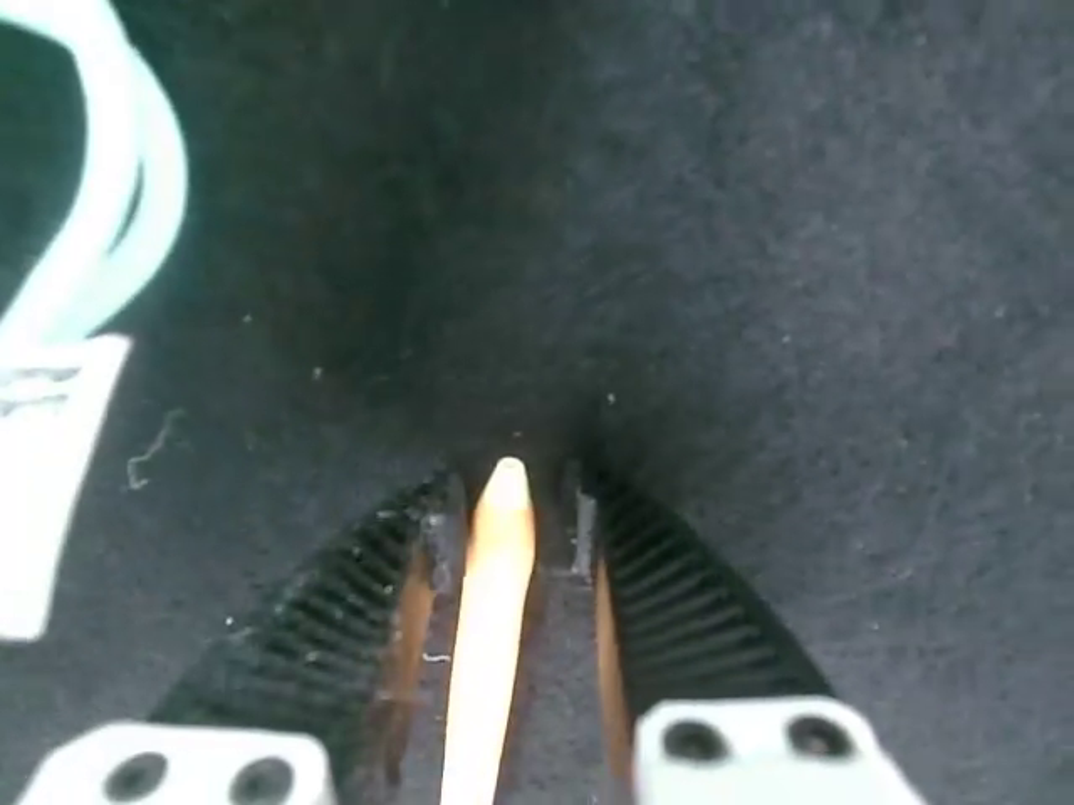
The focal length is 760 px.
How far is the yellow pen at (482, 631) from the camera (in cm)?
13.1
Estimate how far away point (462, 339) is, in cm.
10.9
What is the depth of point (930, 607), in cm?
12.9
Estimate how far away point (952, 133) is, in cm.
9.1
